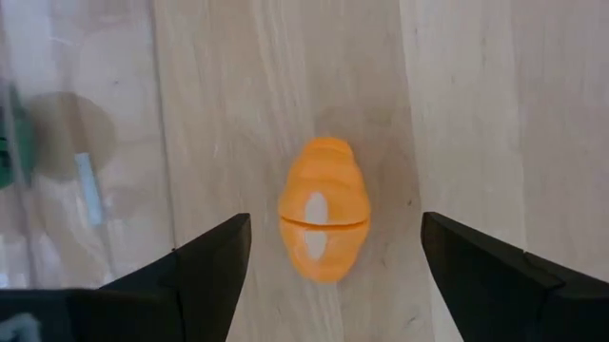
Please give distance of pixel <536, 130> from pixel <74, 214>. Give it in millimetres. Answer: 258 millimetres.
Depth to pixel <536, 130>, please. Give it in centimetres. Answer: 13.9 centimetres.
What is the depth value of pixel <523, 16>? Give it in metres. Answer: 0.133 metres.
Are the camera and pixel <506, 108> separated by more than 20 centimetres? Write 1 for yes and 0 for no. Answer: 0
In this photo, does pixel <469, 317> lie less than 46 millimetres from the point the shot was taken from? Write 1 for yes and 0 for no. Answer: 0
